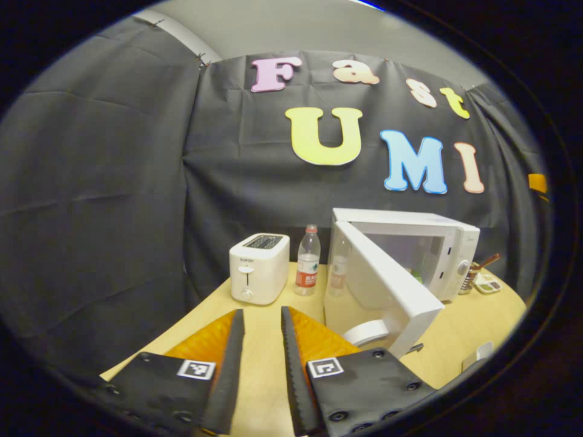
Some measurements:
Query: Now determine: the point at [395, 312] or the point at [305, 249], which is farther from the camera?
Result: The point at [305, 249].
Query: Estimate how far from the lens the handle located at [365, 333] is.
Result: 4.9 inches.
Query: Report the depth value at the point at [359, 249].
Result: 9.3 inches.
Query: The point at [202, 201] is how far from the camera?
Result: 32.3 inches.
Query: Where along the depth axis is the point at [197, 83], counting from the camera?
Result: 30.6 inches.
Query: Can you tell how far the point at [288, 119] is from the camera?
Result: 30.4 inches.
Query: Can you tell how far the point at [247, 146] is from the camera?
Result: 30.9 inches.
